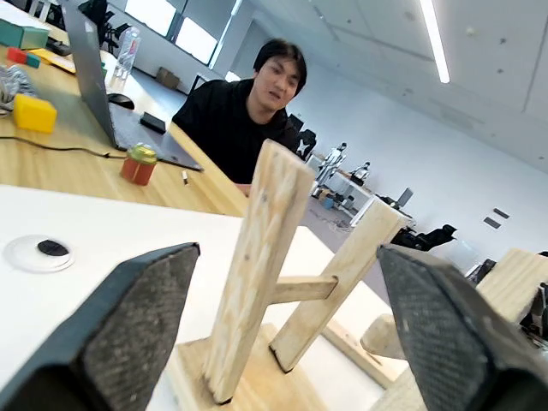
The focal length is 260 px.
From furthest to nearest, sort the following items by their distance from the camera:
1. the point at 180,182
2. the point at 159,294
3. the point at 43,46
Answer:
the point at 43,46 → the point at 180,182 → the point at 159,294

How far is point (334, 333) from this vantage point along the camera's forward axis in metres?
0.421

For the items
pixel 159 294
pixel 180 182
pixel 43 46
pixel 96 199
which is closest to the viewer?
pixel 159 294

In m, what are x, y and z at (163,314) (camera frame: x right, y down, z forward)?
(-0.033, 0.025, 0.073)

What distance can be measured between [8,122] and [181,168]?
341 mm

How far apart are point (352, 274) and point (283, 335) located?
0.112 m

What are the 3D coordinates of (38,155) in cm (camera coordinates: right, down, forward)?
(-40.6, -11.7, 43.1)

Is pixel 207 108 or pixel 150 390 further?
pixel 207 108

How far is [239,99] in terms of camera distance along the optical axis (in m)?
1.004

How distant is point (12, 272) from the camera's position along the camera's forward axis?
0.250 m

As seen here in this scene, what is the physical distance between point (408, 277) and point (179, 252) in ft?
0.231

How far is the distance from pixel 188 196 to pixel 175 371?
1.437ft

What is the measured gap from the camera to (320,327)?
0.277 meters

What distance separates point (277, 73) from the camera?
914mm

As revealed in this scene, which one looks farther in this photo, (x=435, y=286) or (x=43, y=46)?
(x=43, y=46)

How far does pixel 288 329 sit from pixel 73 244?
0.278 m

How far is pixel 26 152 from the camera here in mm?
418

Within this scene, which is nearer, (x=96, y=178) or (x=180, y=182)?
(x=96, y=178)

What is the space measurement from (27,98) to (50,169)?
17.4 centimetres

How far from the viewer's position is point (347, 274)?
0.265 meters

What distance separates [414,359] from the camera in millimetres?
72

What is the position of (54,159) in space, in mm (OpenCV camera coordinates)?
(-391, -113, 445)

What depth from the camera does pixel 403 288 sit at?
0.078 meters
